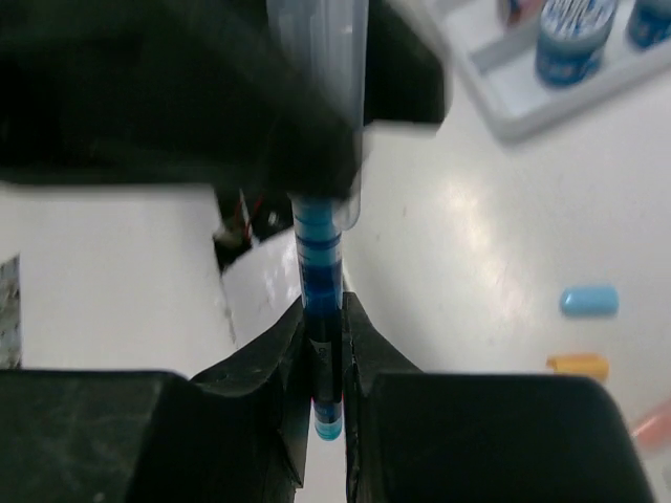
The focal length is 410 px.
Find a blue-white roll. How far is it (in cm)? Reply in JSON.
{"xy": [577, 26], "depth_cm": 37.3}
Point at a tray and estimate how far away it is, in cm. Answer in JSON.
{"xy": [493, 55], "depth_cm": 45.2}
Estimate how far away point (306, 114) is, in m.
0.061
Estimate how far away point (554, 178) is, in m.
0.412
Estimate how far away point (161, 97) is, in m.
0.064
